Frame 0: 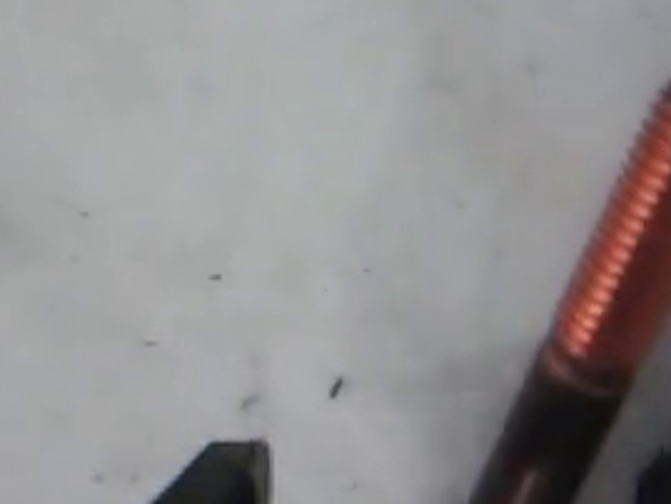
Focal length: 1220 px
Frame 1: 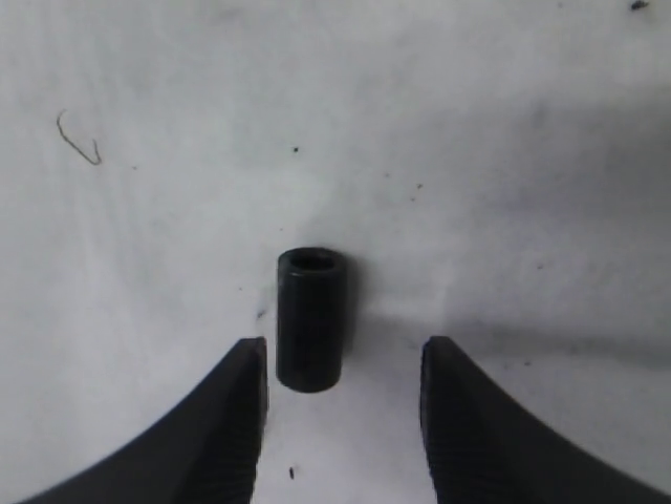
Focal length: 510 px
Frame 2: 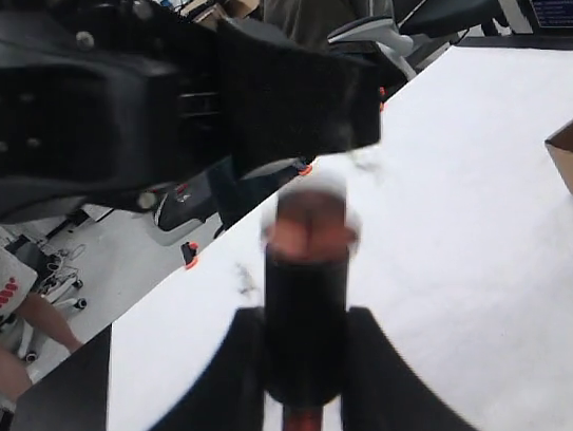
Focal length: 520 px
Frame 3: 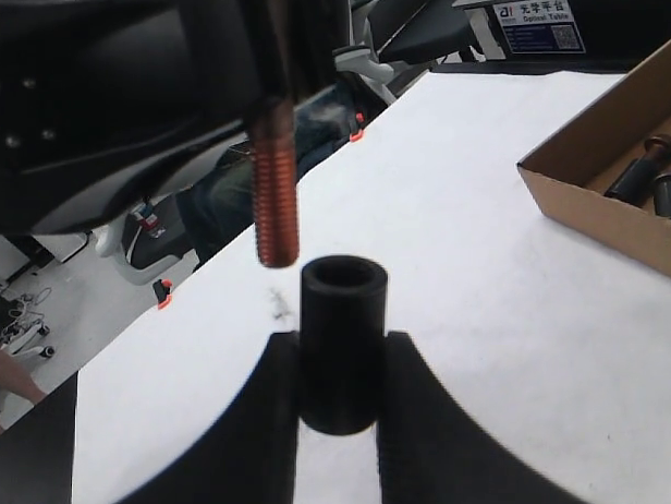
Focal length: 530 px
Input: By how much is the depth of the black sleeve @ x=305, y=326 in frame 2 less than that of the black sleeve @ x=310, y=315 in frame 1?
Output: 2.5 cm
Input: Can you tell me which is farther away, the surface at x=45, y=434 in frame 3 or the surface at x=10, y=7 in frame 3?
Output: the surface at x=45, y=434 in frame 3
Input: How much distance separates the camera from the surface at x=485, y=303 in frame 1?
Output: 12.9 cm
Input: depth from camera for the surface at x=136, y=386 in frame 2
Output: 54.1 cm
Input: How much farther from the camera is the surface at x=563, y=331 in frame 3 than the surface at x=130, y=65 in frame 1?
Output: 17.3 cm
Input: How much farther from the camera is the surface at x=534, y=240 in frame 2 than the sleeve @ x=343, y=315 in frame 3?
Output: 26.6 cm
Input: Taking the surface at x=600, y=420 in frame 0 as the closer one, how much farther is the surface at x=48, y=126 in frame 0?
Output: 4.3 cm
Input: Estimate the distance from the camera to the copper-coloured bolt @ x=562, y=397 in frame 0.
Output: 11.8 cm
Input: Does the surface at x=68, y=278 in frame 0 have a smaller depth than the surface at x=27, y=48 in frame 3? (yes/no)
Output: no
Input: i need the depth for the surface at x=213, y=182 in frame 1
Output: 14.5 cm
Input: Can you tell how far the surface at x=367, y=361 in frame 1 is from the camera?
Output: 14.5 cm
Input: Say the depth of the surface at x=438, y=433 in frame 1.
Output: 9.8 cm
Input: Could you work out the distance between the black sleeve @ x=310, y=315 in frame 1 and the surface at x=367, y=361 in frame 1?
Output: 2.8 cm
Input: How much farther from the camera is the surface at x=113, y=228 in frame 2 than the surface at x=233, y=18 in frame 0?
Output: 365.3 cm
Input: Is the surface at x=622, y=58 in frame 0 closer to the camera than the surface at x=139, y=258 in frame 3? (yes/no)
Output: yes
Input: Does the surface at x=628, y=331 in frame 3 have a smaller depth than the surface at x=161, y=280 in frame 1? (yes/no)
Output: no
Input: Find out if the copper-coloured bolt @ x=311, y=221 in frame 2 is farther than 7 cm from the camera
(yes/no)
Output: yes
